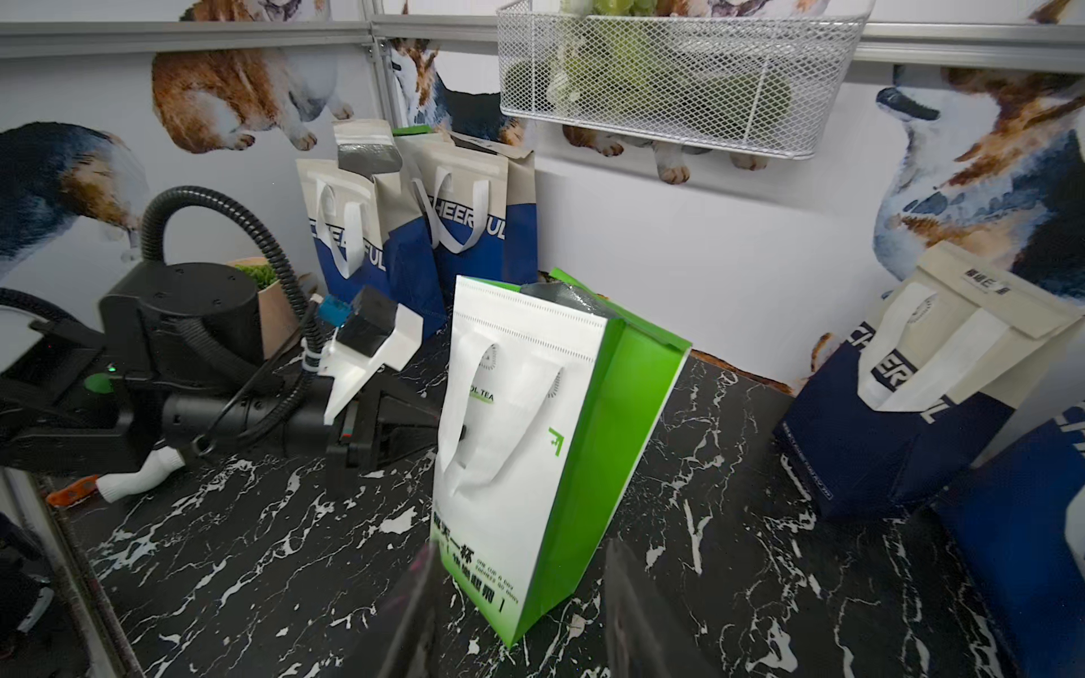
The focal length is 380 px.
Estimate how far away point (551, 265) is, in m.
0.780
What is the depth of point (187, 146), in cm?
57.5
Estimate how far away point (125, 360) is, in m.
0.213
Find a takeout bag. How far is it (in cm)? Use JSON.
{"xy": [367, 222], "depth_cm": 54.0}
